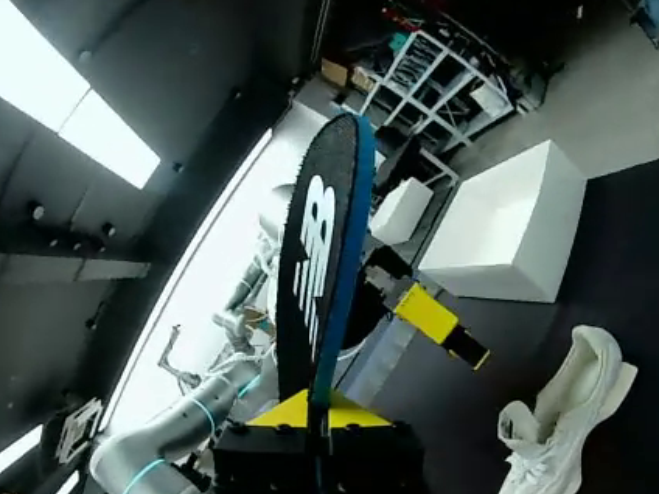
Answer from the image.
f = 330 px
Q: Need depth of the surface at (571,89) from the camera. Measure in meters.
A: approx. 2.06 m
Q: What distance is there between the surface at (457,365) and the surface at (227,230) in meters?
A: approx. 4.54 m
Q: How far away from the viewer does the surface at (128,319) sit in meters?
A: approx. 4.39 m
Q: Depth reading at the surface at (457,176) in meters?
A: approx. 3.72 m
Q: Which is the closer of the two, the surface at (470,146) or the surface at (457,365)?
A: the surface at (457,365)
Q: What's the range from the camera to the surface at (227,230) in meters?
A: approx. 4.78 m
